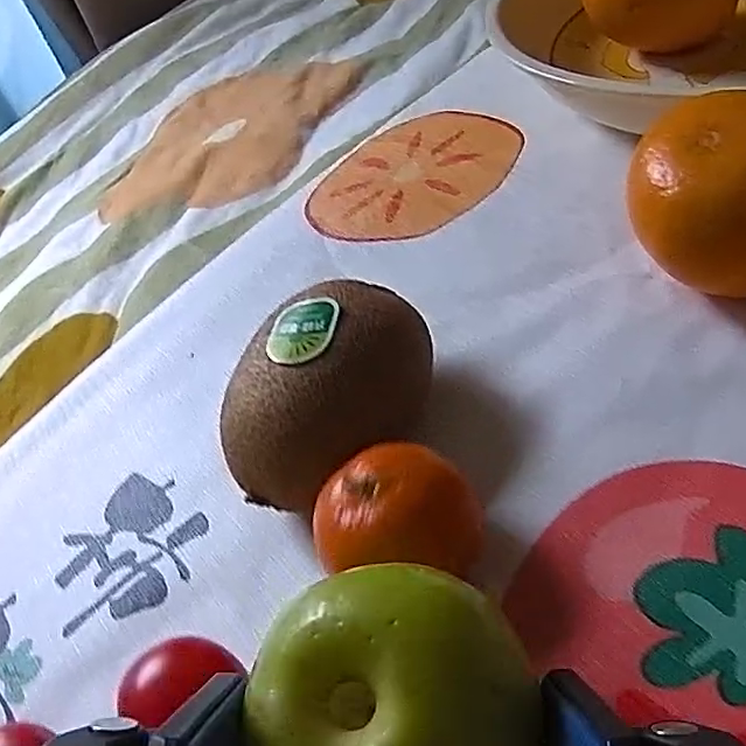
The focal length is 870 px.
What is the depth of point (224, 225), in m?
0.687
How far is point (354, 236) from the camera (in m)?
0.293
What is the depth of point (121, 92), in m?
0.974
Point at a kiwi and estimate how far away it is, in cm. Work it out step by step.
Pixel: (329, 378)
Endpoints: (225, 460), (419, 314)
Size in the image = sqrt((419 - 225)^2 + (460 - 314)^2) = 243 px
Actual size ≈ 6.1 cm
Distance = focal length * actual size / size in the image = 870 * 6.1 / 243 = 21.8 cm
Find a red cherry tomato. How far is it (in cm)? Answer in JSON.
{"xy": [167, 674], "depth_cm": 17.8}
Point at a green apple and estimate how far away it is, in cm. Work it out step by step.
Pixel: (395, 699)
Endpoints: (245, 710), (539, 710)
Size in the image = 539 - 245 = 294 px
Actual size ≈ 4.6 cm
Distance = focal length * actual size / size in the image = 870 * 4.6 / 294 = 13.6 cm
